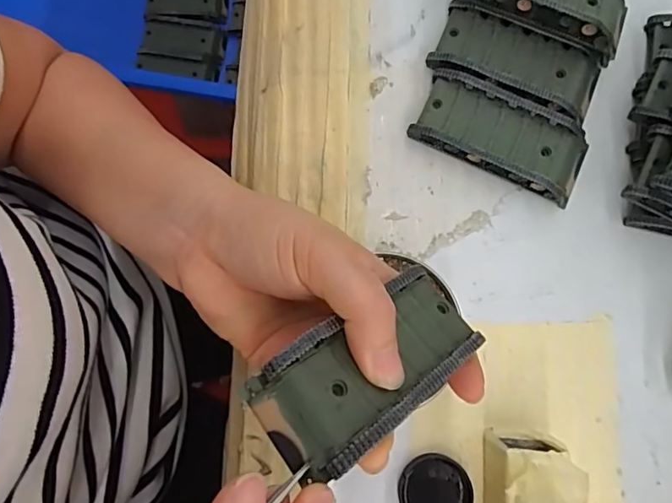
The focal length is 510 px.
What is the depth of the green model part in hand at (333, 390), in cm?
19.5
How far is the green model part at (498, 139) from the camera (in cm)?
29.0
